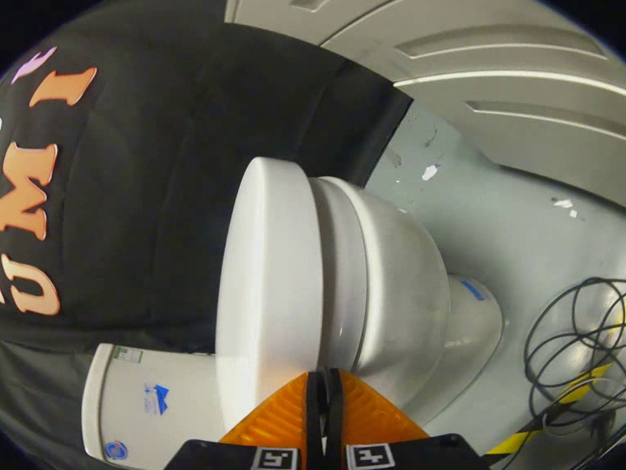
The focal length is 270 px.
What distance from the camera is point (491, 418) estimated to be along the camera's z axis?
0.28 meters

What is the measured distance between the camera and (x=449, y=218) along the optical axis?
551 mm

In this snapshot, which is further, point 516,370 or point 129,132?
point 129,132

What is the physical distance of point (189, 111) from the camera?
0.73 m

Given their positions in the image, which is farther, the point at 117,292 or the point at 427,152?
the point at 117,292

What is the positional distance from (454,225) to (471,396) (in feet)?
1.33

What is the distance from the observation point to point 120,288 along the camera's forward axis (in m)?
0.90

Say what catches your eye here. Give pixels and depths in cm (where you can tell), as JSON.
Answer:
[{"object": "yellow-and-black tape strip", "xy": [598, 370]}, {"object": "grey floor", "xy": [529, 230], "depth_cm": 37.5}, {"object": "white panelled door", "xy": [512, 81]}, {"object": "tank", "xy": [151, 407], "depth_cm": 34.2}]

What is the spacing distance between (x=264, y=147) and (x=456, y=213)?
653 mm

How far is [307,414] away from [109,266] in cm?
110.3

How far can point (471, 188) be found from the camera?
20.40 inches

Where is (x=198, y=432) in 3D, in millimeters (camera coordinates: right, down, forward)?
(-217, 397, 325)

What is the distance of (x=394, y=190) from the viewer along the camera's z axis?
0.75 m

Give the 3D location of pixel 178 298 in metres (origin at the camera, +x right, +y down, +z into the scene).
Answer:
(-0.585, 0.299, 1.033)

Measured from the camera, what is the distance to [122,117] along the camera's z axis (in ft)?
2.11

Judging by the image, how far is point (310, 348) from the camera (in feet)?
0.43

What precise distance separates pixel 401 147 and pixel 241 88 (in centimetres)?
56.0
